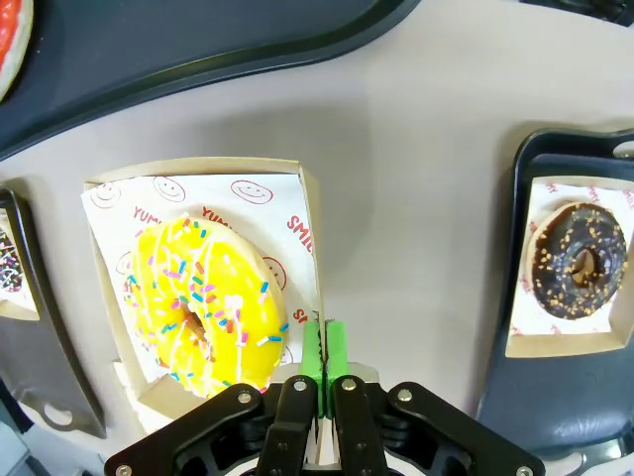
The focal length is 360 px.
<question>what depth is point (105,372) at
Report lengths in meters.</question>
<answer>Around 0.394m.</answer>
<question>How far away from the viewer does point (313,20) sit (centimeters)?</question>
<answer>About 22.9cm.</answer>
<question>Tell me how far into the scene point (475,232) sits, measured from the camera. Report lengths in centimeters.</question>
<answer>Depth: 26.4cm.</answer>
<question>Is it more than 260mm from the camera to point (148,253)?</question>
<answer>No</answer>
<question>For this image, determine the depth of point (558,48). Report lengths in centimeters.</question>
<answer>20.4cm.</answer>
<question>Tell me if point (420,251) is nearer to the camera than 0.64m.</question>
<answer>Yes</answer>
